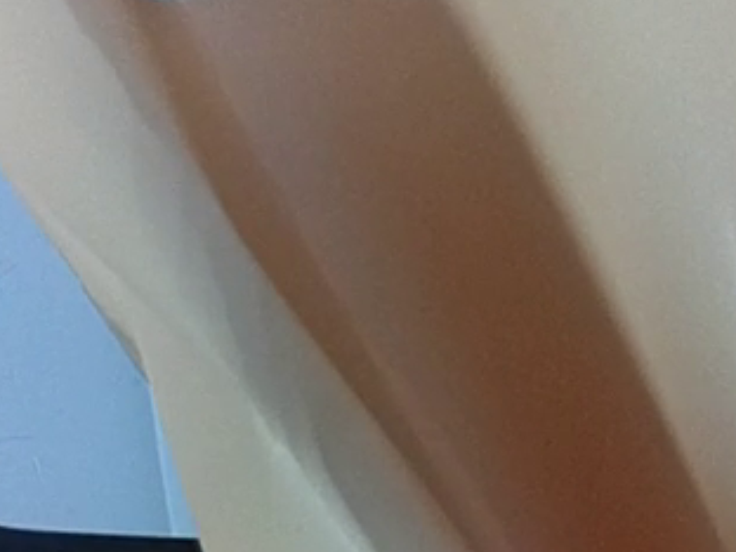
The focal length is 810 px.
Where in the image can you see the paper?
(654, 359)

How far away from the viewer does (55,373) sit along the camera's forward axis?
51.5 centimetres

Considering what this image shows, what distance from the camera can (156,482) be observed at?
0.539 meters

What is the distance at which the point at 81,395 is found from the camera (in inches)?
20.53

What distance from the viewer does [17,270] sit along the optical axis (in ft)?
1.669

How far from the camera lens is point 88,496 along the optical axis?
51.9 cm

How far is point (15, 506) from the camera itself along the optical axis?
49.8 cm
